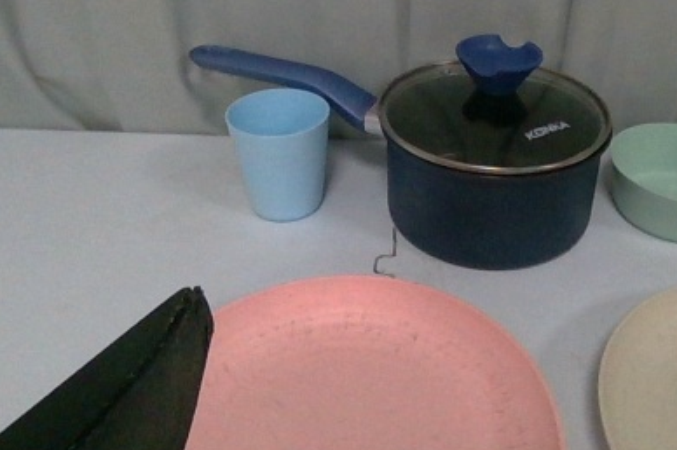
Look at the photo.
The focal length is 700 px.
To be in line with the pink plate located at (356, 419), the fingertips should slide 0.042 m to the left.
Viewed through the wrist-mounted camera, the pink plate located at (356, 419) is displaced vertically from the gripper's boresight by 0.253 m down.
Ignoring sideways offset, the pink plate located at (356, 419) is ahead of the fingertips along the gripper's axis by 0.181 m.
